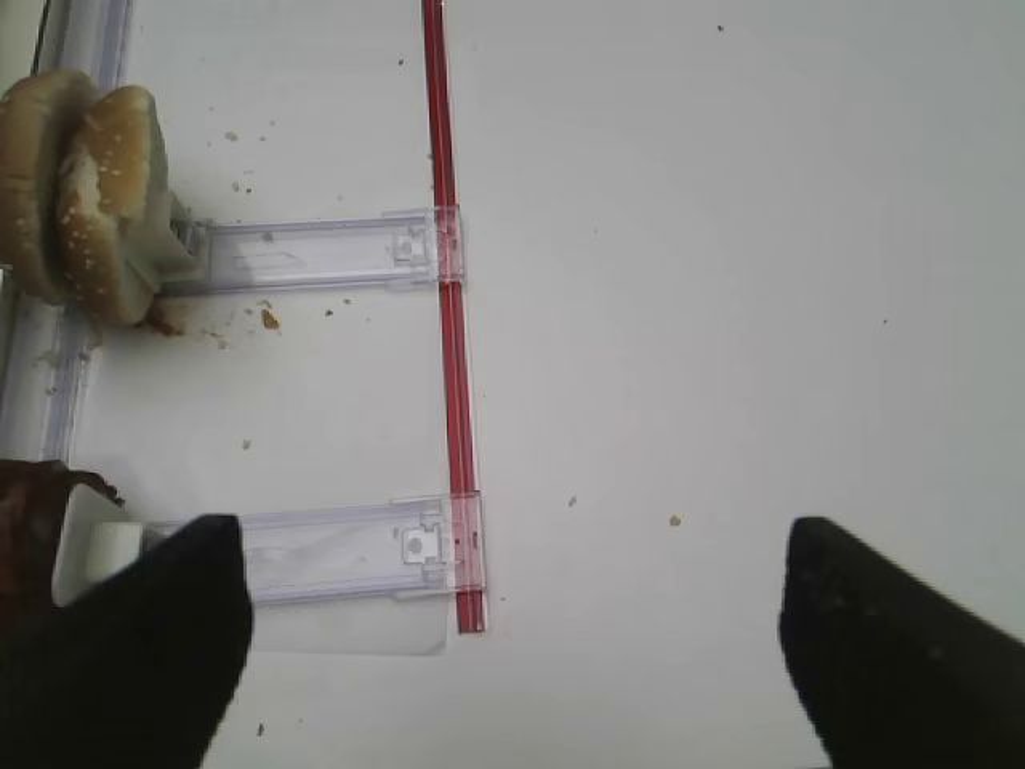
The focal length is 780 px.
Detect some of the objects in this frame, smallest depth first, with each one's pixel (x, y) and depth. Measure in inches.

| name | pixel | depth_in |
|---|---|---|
| brown burger patty | [34, 497] | 10.1 |
| sesame seed bun | [40, 116] | 10.8 |
| sesame seed bun | [117, 241] | 11.1 |
| red strip | [470, 604] | 12.0 |
| white plastic divider | [410, 548] | 12.3 |

